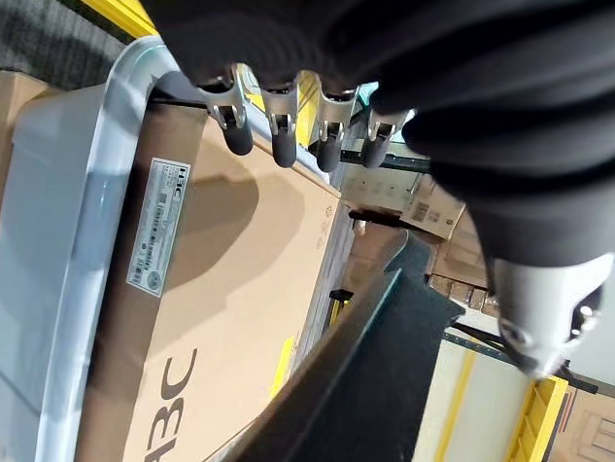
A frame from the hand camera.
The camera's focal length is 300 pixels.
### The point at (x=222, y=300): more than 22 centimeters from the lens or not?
Yes.

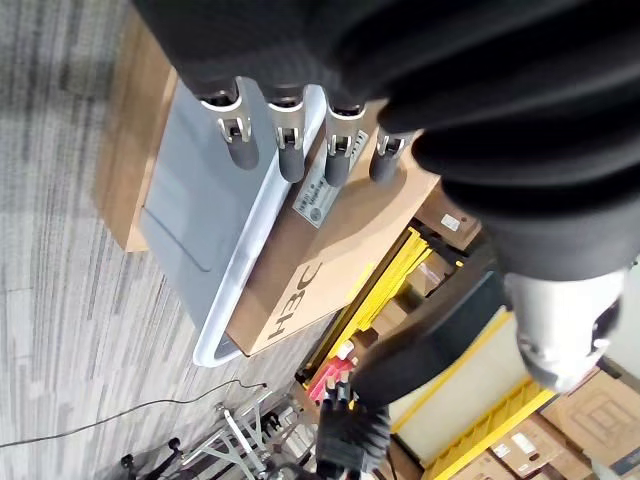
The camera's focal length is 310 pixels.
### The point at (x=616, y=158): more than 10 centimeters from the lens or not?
No.

